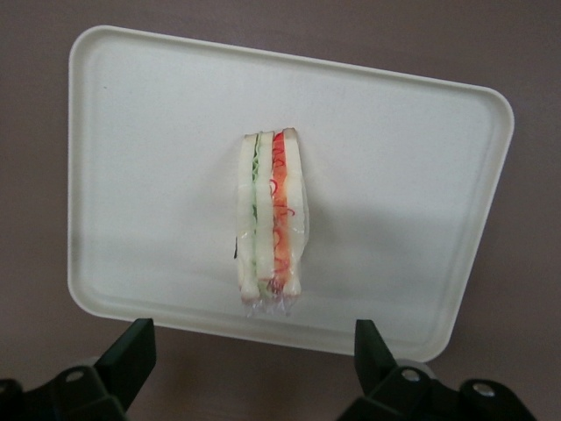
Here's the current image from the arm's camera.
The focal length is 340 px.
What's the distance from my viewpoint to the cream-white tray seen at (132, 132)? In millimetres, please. 304
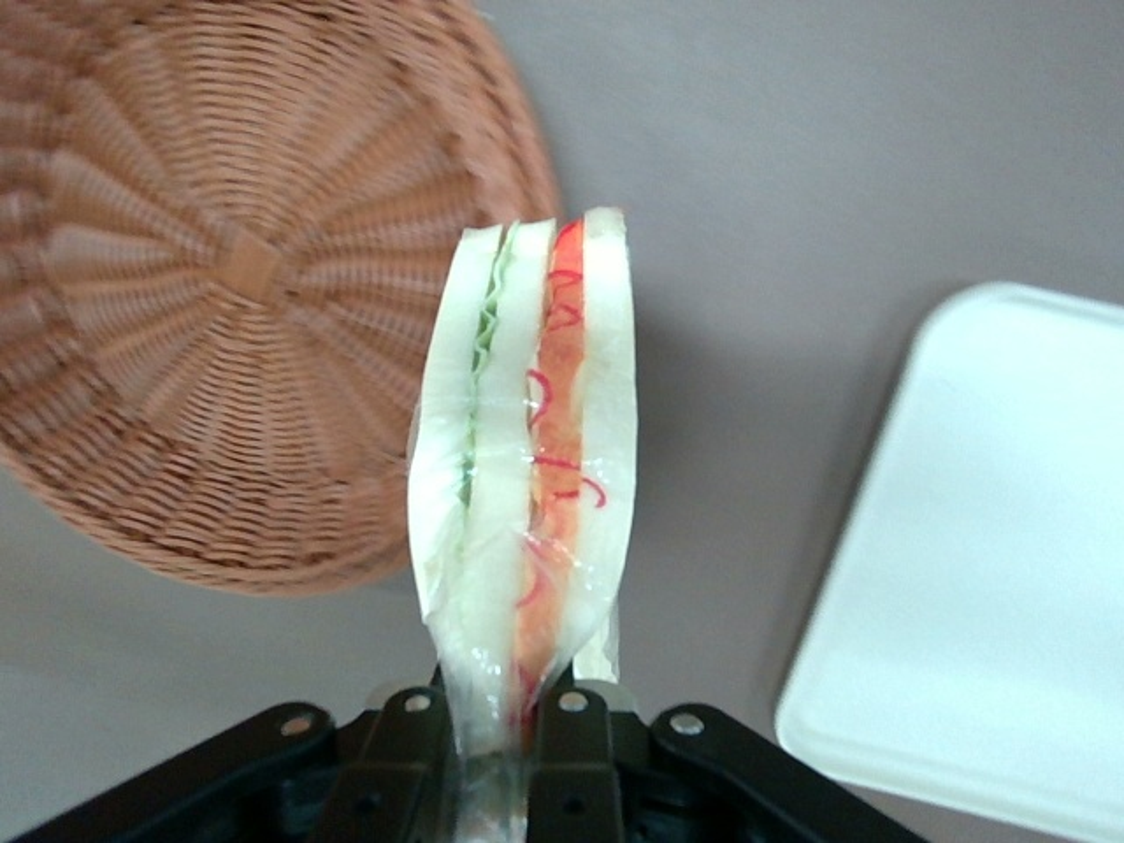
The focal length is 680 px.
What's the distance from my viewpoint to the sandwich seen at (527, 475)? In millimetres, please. 141
